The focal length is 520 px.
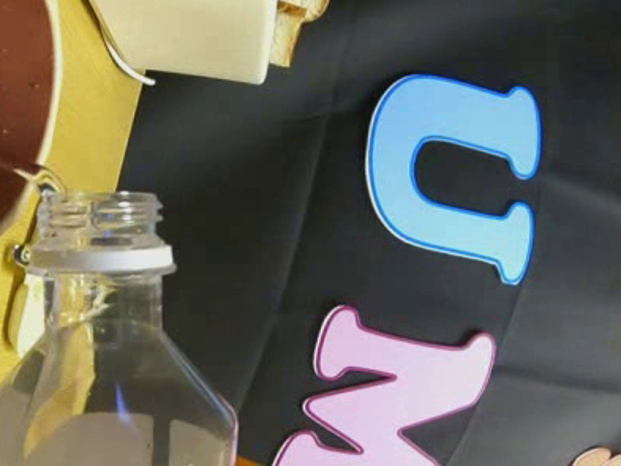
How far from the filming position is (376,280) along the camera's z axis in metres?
0.746

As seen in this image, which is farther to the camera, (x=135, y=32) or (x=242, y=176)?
(x=242, y=176)

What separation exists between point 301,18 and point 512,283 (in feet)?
1.890

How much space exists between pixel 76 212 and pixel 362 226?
0.661m

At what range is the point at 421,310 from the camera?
75.8 cm

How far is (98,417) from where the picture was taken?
0.090 meters

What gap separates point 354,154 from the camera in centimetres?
75.4

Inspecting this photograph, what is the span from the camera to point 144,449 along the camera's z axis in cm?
9.0

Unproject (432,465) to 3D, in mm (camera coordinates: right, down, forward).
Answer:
(231, 414, 757)

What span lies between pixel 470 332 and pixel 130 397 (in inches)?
29.54

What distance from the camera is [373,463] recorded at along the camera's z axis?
736 millimetres

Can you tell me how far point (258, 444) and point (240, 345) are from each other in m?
0.177

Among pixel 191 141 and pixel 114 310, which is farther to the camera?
pixel 191 141

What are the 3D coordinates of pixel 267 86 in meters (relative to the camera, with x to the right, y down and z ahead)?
(-0.052, -0.246, 0.739)

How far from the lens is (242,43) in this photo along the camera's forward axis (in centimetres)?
42.9

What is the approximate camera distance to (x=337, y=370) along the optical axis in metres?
0.729

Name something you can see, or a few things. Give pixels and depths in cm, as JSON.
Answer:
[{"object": "bottle", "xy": [106, 447], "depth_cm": 8.7}]

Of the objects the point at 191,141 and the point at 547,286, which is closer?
the point at 191,141
